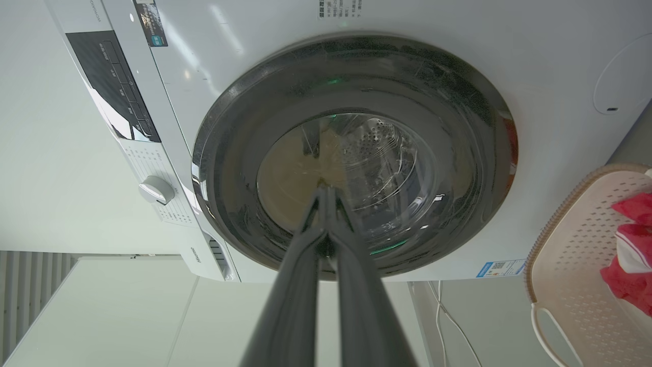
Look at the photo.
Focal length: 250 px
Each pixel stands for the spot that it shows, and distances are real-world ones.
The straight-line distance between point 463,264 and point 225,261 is 0.55m.
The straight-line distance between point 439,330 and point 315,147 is 1.23m.
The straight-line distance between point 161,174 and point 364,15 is 0.41m.
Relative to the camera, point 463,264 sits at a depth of 0.59m.
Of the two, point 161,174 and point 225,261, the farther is point 225,261.
